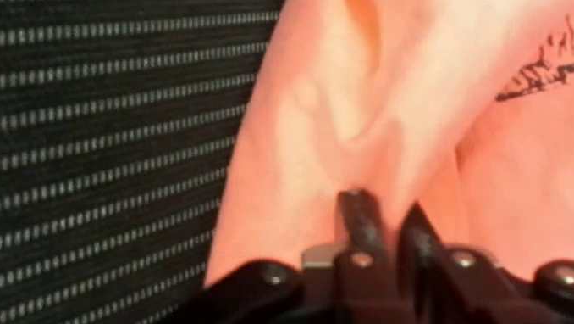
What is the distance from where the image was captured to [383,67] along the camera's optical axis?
168mm

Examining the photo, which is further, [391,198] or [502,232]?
[502,232]

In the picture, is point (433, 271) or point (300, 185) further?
point (300, 185)

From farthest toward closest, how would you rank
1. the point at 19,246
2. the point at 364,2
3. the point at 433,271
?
the point at 364,2, the point at 19,246, the point at 433,271

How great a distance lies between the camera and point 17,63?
14.0 centimetres

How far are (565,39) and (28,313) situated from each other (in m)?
0.167

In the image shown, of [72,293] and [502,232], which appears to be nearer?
[72,293]

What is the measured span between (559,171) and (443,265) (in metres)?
0.080

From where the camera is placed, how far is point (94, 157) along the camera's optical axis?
6.34 inches

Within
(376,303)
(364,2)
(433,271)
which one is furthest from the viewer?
(364,2)

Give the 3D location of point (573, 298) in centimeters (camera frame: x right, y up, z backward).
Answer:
(5.2, -2.5, -11.7)

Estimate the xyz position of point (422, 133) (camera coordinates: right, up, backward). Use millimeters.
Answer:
(34, 7, -159)

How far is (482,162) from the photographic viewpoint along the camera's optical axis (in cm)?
19.3

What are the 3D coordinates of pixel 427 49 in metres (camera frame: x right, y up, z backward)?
(0.036, 0.029, -0.162)

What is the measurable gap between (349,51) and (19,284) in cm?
10.6

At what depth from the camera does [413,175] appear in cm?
15.8

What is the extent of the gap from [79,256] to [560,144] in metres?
0.141

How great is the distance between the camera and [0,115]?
14.1 centimetres

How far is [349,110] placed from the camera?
0.549 ft

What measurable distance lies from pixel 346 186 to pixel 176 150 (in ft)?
0.169

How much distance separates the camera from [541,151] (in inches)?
7.42

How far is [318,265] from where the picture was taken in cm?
13.5

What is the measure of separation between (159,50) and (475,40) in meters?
0.083
